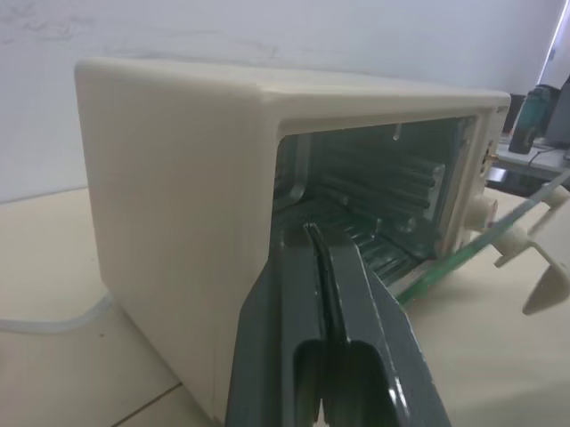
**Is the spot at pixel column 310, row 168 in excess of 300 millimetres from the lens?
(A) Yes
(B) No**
A

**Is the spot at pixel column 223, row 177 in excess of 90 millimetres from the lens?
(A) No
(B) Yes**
B

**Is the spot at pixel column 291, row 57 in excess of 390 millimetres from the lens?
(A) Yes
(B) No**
A

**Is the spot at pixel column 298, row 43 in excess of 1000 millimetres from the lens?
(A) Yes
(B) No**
B

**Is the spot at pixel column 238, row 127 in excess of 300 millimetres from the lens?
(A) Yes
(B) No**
B

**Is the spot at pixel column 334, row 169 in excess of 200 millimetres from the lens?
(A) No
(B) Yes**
B

